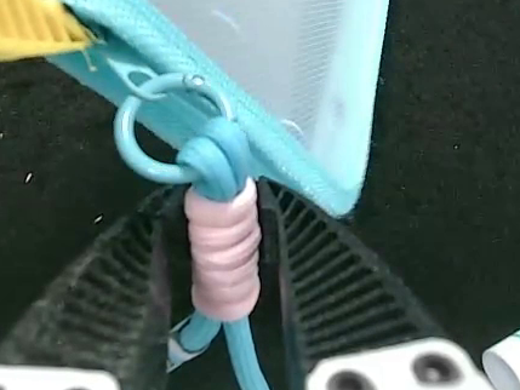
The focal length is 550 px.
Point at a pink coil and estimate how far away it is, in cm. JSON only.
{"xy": [224, 230], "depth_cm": 11.7}
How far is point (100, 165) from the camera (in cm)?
20.3
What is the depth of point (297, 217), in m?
0.117
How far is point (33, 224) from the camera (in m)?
0.190
